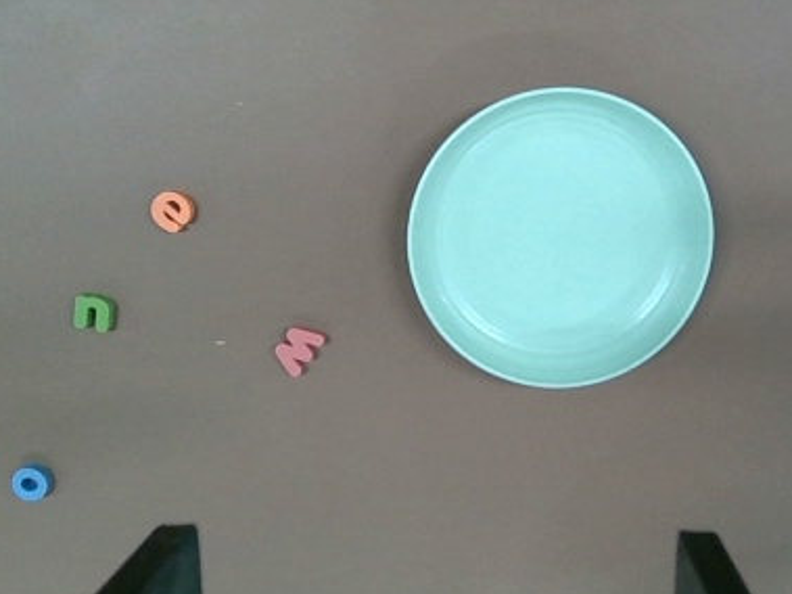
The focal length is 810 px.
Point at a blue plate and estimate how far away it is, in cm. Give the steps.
Location: (561, 214)
Endpoints: (408, 238), (713, 238)
Size in the image = 713 - 408 = 305 px
Actual size ~ 19.8 cm
Depth = focal length * actual size / size in the image = 810 * 19.8 / 305 = 52.6 cm
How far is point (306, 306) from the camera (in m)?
0.55
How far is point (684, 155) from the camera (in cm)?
51.4
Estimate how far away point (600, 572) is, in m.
0.60
